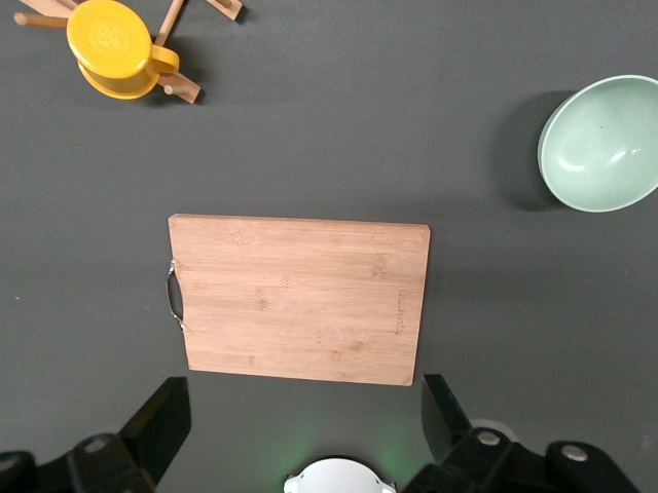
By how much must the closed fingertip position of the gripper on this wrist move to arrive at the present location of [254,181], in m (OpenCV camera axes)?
(-0.086, -0.149, 0.329)

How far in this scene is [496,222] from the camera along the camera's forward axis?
1.600ft

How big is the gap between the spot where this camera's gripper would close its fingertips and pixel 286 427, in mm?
518

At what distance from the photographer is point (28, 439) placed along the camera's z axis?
0.687 meters

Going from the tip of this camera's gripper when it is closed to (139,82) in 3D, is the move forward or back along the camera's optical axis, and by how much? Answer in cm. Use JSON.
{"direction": "forward", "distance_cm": 23.1}

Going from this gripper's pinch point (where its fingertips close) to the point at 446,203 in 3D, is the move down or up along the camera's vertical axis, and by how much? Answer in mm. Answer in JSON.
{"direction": "up", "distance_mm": 120}

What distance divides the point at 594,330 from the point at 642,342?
66 millimetres

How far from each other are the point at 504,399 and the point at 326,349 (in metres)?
0.272

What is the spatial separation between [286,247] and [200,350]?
0.213 m

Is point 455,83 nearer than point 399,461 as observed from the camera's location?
Yes

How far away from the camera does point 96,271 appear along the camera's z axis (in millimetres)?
557

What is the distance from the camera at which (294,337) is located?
556mm

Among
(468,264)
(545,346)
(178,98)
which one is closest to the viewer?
(178,98)

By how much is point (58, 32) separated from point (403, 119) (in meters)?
0.405

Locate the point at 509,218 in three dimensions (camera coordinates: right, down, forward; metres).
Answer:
(0.217, -0.040, 0.485)

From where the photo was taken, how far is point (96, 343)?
1.976 feet

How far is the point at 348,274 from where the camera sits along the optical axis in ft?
1.685

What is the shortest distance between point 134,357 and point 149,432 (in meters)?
0.558

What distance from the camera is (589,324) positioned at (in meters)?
0.526

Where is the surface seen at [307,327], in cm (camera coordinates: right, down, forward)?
(-3.3, 10.5, 54.8)

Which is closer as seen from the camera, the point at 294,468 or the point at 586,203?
the point at 586,203

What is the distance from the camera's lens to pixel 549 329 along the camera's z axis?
0.533m

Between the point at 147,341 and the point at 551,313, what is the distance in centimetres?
57.4

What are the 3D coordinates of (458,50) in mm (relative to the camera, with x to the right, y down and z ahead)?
(135, -215, 425)

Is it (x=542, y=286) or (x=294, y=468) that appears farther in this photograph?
(x=294, y=468)

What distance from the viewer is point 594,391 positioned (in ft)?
1.848

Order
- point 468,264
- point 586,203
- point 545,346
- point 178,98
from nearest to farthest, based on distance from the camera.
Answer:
point 586,203 < point 178,98 < point 468,264 < point 545,346
